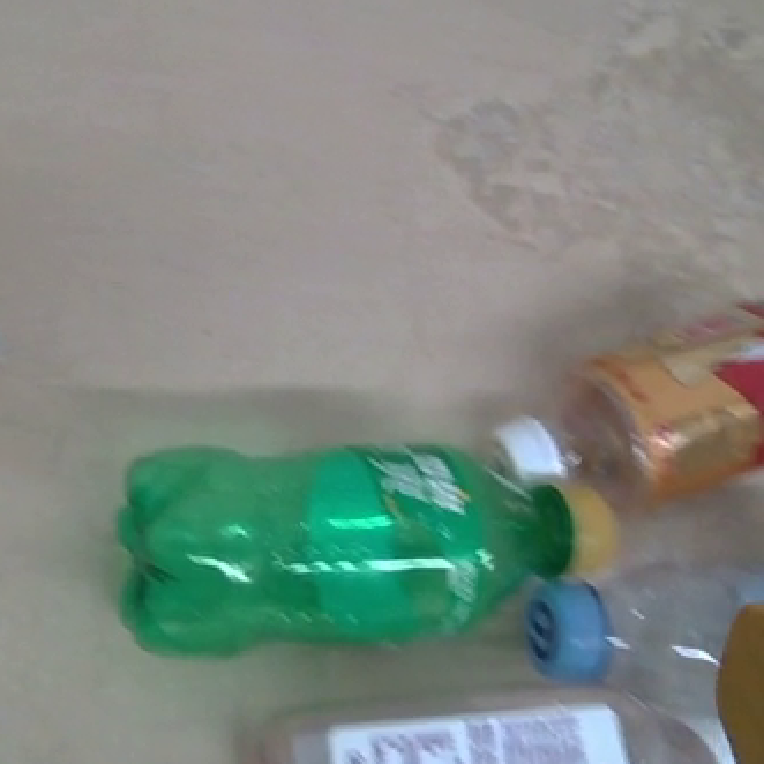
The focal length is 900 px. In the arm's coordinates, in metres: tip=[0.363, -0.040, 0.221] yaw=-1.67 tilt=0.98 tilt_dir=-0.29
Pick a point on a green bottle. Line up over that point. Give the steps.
Green bottle: pixel (324, 548)
Spot straight below the gripper: (73, 751)
Gap right in the image ≈ 0.060 m
Gap up in the image ≈ 0.051 m
Image right, in the arm's axes = (cos(yaw), sin(yaw)) = (cos(-1.67), sin(-1.67)) = (-0.099, -0.995)
Image up, in the arm's axes = (-sin(yaw), cos(yaw)) = (0.995, -0.099)
Move = gap right * image right + gap up * image up = 0.060 * (-0.099, -0.995) + 0.051 * (0.995, -0.099) = (0.045, -0.065) m
New position = tip + move = (0.363, -0.040) + (0.045, -0.065) = (0.408, -0.105) m
Length of the move = sqrt(0.045^2 + (-0.065)^2) = 0.079 m
Already lined up (within 0.02 m)? 0.079 >= 0.02, so no
